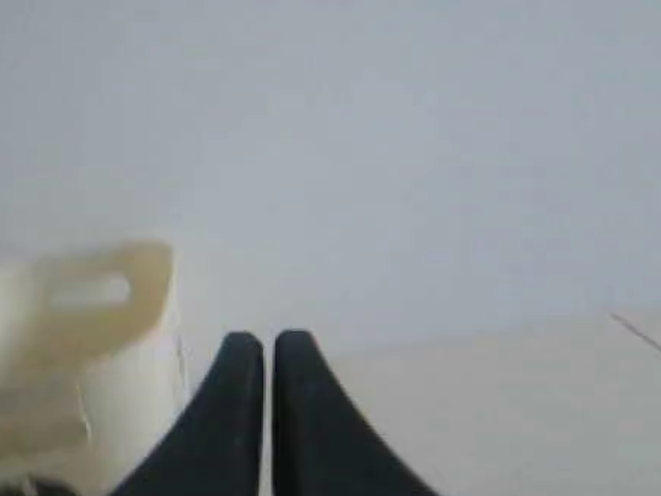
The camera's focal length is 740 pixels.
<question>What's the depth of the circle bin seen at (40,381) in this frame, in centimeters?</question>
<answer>Approximately 42.8 cm.</answer>
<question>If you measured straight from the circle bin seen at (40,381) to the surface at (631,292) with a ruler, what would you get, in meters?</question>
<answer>Approximately 0.560 m.</answer>
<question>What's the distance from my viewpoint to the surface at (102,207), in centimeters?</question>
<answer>Approximately 65.8 cm.</answer>
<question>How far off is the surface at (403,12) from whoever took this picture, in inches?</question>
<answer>Approximately 25.3 in.</answer>
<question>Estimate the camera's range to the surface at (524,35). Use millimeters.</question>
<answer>Approximately 664 mm.</answer>
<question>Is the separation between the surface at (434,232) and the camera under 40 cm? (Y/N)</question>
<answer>N.</answer>
